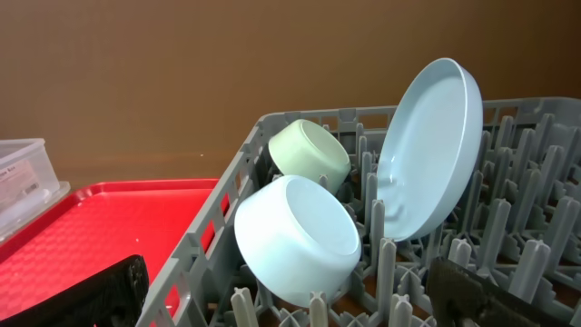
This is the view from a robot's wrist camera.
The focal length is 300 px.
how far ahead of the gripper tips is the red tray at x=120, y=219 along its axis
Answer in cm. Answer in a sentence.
In the pointing direction, the distance still to close between the jaws and the red tray at x=120, y=219 is 29.9 cm.
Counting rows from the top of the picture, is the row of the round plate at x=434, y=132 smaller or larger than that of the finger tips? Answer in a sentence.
The row number is smaller for the round plate at x=434, y=132.
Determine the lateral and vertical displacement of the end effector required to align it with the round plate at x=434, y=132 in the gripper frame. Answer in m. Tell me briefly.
The gripper should go 0.158 m right and 0.031 m down.
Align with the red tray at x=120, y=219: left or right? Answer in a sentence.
To reach the red tray at x=120, y=219, the hand has to go left.
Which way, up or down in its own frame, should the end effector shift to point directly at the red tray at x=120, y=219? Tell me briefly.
It's down.
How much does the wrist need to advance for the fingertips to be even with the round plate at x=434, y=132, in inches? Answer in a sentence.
The round plate at x=434, y=132 lies ahead of the gripper tips, along the gripper axis, by 9.2 in.
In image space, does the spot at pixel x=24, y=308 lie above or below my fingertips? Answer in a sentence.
In the photo, the spot at pixel x=24, y=308 is below the fingertips.
